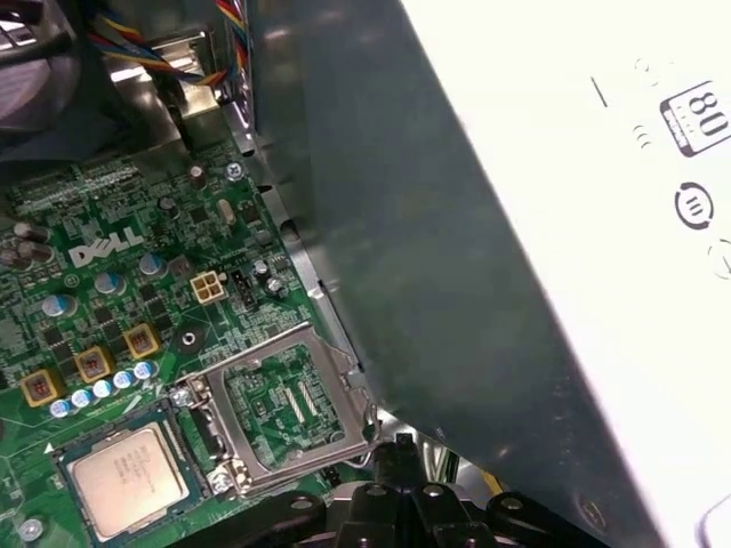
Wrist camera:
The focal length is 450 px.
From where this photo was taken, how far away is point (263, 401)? Around 0.180 m.
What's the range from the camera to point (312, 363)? Around 0.186 m.
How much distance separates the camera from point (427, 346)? Around 0.104 m.
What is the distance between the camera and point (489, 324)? Around 0.071 m.
